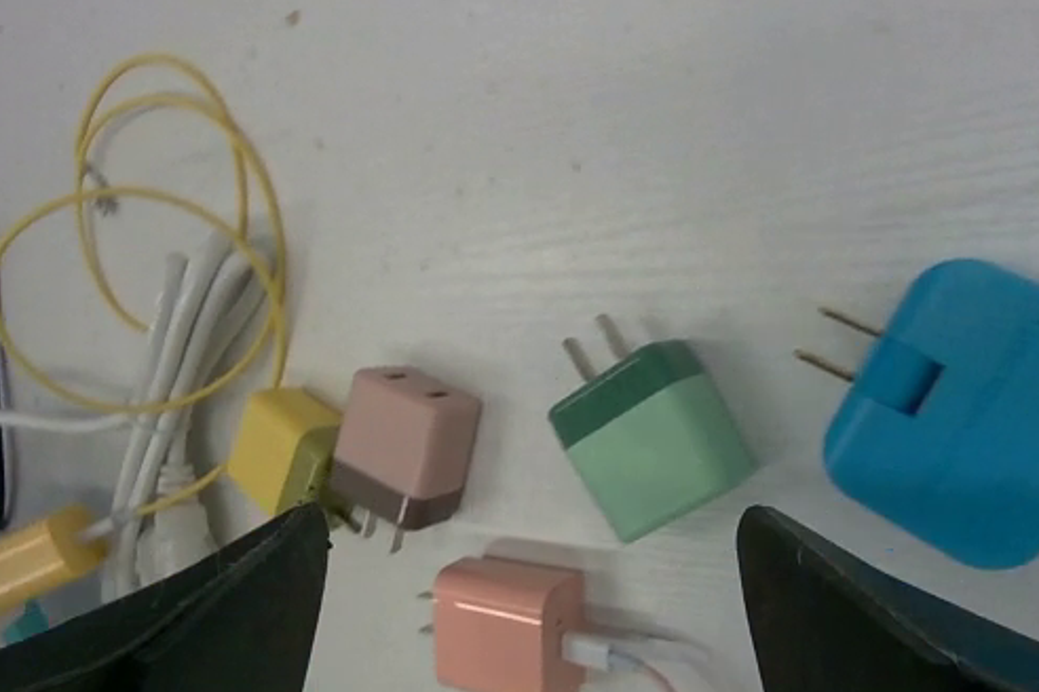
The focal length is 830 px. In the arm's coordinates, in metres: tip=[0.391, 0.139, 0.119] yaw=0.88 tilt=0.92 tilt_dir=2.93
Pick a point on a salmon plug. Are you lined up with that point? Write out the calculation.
Salmon plug: at (509, 633)
Going straight down, the gripper lands at: (695, 470)
Offset right in the image ≈ -0.059 m
Offset up in the image ≈ -0.054 m
Image right, in the arm's axes = (cos(yaw), sin(yaw)) = (cos(0.88), sin(0.88)) = (0.637, 0.771)
Image up, in the arm's axes = (-sin(yaw), cos(yaw)) = (-0.771, 0.637)
Move = offset right × image right + offset up × image up = -0.059 × (0.637, 0.771) + (-0.054) × (-0.771, 0.637) = (0.004, -0.080) m
New position = tip + move = (0.391, 0.139) + (0.004, -0.080) = (0.395, 0.059) m
Length of the move = √(0.004² + (-0.080)²) = 0.080 m
Lined up (within 0.02 m)? 0.080 ≥ 0.02, so no
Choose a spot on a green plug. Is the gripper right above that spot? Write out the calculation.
Green plug: at (659, 435)
Going straight down, the gripper lands at: (695, 470)
Offset right in the image ≈ -0.010 m
Offset up in the image ≈ 0.009 m
Image right, in the arm's axes = (cos(yaw), sin(yaw)) = (cos(0.88), sin(0.88)) = (0.637, 0.771)
Image up, in the arm's axes = (-sin(yaw), cos(yaw)) = (-0.771, 0.637)
Move = offset right × image right + offset up × image up = -0.010 × (0.637, 0.771) + 0.009 × (-0.771, 0.637) = (-0.013, -0.002) m
New position = tip + move = (0.391, 0.139) + (-0.013, -0.002) = (0.378, 0.137) m
Length of the move = √((-0.013)² + (-0.002)²) = 0.013 m
Lined up (within 0.02 m)? 0.013 < 0.02, so yes
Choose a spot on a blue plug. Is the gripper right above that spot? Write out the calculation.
Blue plug: at (987, 412)
Going straight down, the gripper lands at: (695, 470)
Offset right in the image ≈ 0.066 m
Offset up in the image ≈ 0.017 m
Image right, in the arm's axes = (cos(yaw), sin(yaw)) = (cos(0.88), sin(0.88)) = (0.637, 0.771)
Image up, in the arm's axes = (-sin(yaw), cos(yaw)) = (-0.771, 0.637)
Move = offset right × image right + offset up × image up = 0.066 × (0.637, 0.771) + 0.017 × (-0.771, 0.637) = (0.029, 0.062) m
New position = tip + move = (0.391, 0.139) + (0.029, 0.062) = (0.420, 0.201) m
Length of the move = √(0.029² + 0.062²) = 0.068 m
Lined up (within 0.02 m)? 0.068 ≥ 0.02, so no
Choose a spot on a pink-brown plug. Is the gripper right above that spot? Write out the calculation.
Pink-brown plug: at (408, 446)
Going straight down, the gripper lands at: (695, 470)
Offset right in the image ≈ -0.096 m
Offset up in the image ≈ 0.001 m
Image right, in the arm's axes = (cos(yaw), sin(yaw)) = (cos(0.88), sin(0.88)) = (0.637, 0.771)
Image up, in the arm's axes = (-sin(yaw), cos(yaw)) = (-0.771, 0.637)
Move = offset right × image right + offset up × image up = -0.096 × (0.637, 0.771) + 0.001 × (-0.771, 0.637) = (-0.062, -0.073) m
New position = tip + move = (0.391, 0.139) + (-0.062, -0.073) = (0.329, 0.066) m
Length of the move = √((-0.062)² + (-0.073)²) = 0.096 m
Lined up (within 0.02 m)? 0.096 ≥ 0.02, so no
